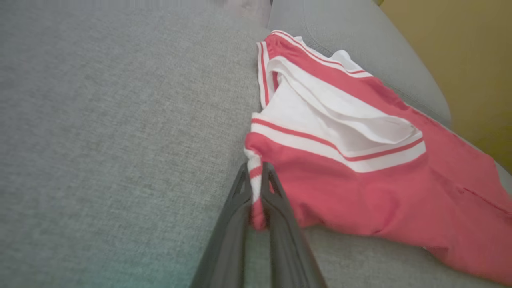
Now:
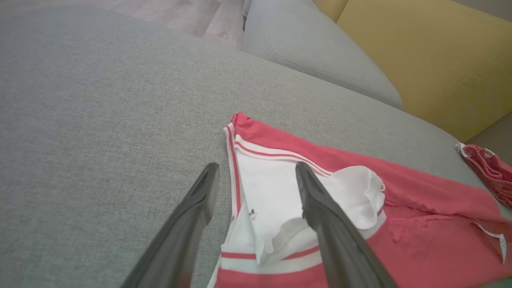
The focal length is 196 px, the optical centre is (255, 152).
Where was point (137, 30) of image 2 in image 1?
out of view
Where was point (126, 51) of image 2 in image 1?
[72, 12]
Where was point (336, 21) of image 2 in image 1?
[379, 4]
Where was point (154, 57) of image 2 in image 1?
[119, 27]
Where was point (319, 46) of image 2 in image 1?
[365, 35]
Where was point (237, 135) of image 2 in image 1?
moved
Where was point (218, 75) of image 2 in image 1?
[226, 69]
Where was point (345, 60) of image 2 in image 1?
[395, 58]
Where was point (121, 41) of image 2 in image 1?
out of view
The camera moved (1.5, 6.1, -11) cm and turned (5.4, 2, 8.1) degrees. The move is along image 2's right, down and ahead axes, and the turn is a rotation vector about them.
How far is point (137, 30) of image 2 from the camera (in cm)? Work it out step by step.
Match in image 1: out of view, so can't triangulate
Depth by eye: about 30.1 cm
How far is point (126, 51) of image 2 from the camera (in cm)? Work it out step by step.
Match in image 1: (72, 12)
Lens distortion: too large to triangulate
Depth by eye: about 24.7 cm
